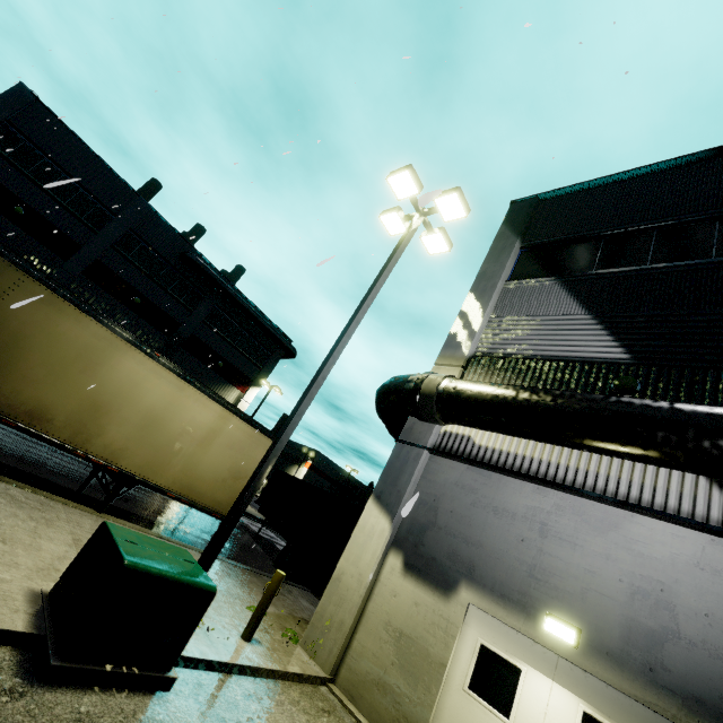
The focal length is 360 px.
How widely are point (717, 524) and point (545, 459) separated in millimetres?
2569

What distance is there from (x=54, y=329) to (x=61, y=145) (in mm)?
24499

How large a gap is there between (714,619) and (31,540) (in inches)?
395

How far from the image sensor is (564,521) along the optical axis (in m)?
6.54

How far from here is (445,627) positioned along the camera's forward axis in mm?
6570

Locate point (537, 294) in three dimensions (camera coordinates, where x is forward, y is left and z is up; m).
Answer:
(10.23, -4.97, 1.90)

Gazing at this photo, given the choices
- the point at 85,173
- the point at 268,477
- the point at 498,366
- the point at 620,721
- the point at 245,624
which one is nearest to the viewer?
the point at 620,721

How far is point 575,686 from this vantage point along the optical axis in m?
5.29

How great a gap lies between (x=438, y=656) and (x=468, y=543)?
194cm

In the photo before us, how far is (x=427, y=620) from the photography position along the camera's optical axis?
6.80m

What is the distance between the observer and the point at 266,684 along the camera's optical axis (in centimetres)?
582

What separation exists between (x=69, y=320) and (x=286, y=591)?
9631mm

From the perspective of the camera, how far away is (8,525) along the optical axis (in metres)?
5.75

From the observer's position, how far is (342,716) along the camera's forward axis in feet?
20.2

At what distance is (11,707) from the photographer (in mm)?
3166

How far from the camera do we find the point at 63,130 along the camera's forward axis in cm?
2358

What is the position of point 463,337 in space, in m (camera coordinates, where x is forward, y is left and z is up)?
(10.52, -2.98, 0.71)

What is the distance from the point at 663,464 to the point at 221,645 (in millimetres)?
7443

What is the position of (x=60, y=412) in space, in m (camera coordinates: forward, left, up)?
(7.84, 6.53, -1.11)

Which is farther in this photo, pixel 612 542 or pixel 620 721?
pixel 612 542

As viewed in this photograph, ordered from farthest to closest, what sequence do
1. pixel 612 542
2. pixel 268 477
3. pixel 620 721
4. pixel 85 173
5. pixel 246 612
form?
pixel 268 477 > pixel 85 173 > pixel 246 612 > pixel 612 542 > pixel 620 721

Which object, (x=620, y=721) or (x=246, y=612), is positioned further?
(x=246, y=612)

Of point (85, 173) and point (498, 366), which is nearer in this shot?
point (498, 366)
